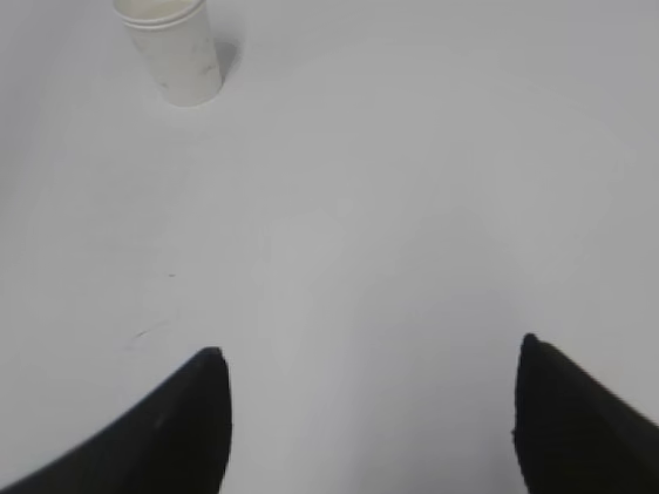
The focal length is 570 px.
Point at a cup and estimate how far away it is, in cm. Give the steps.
Position in the image: (170, 32)
Edges: (142, 55), (212, 40)
Size in the image = sqrt((212 - 142)**2 + (55 - 40)**2) = 72 px
Physical size ~ 5.8 cm
Distance from the camera = focal length * physical size / size in the image = 570 * 5.8 / 72 = 45.9 cm
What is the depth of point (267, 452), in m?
0.329
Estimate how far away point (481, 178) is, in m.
0.442
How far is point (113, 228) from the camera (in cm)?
42.6
